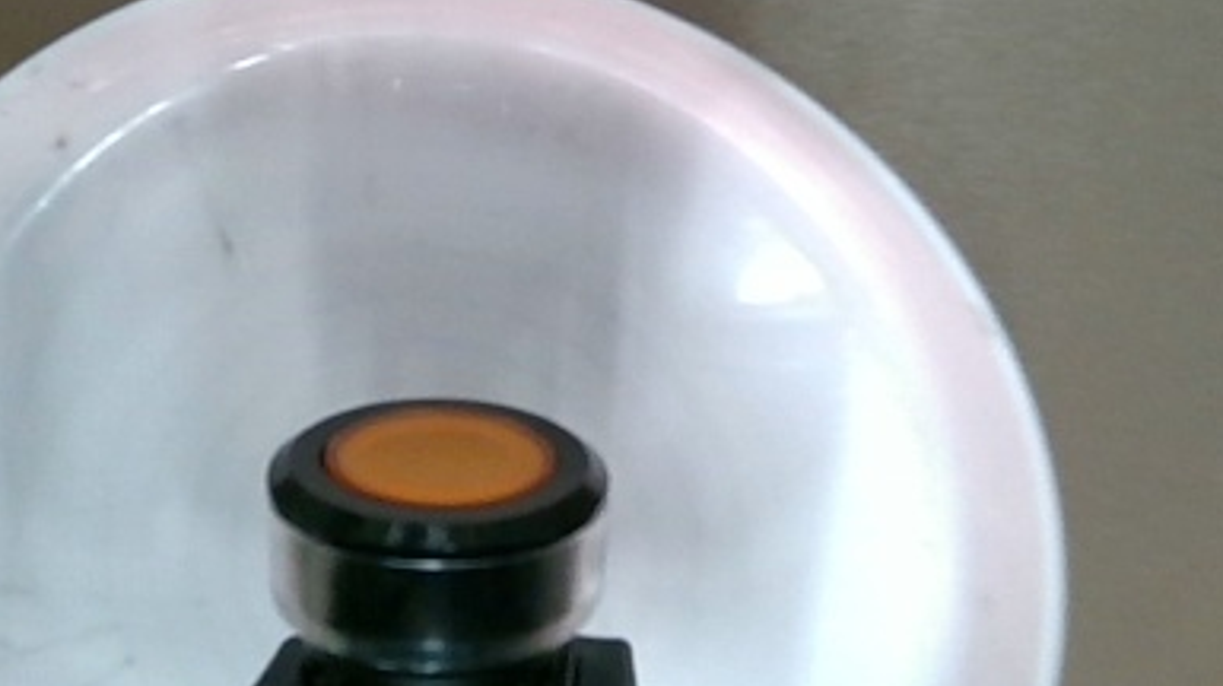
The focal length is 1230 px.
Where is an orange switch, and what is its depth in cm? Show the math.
Pixel: (439, 490)
Endpoints: (325, 457), (557, 457)
Apparent span = 557 − 325 = 232 px
Physical span ≈ 2.6 cm
Distance = focal length × physical span / apparent span = 1230 × 2.6 / 232 = 13.8 cm
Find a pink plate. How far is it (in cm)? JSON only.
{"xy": [150, 325], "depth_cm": 18.5}
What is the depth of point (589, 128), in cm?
17.1
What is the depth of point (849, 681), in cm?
18.7
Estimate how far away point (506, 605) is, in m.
0.123
